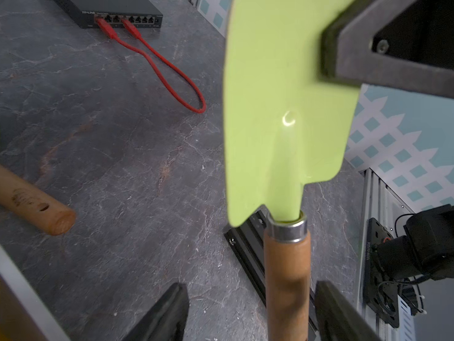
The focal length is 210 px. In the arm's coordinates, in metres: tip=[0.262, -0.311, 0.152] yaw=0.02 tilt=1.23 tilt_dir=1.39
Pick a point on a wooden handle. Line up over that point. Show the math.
Wooden handle: at (287, 287)
Where the gripper would land: (175, 329)
Gap right in the picture ~ 0.011 m
Gap up in the picture ~ 0.001 m
Picture right, in the arm's axes = (cos(yaw), sin(yaw)) = (cos(0.02), sin(0.02)) = (1.000, 0.020)
Picture up, in the arm's axes = (-sin(yaw), cos(yaw)) = (-0.020, 1.000)
Move = gap right * picture right + gap up * picture up = 0.011 * (1.000, 0.020) + 0.001 * (-0.020, 1.000) = (0.011, 0.001) m
New position = tip + move = (0.262, -0.311) + (0.011, 0.001) = (0.273, -0.310) m
Length of the move = sqrt(0.011**2 + 0.001**2) = 0.011 m
Already lined up (within 0.02 m)? 0.011 < 0.02, so yes
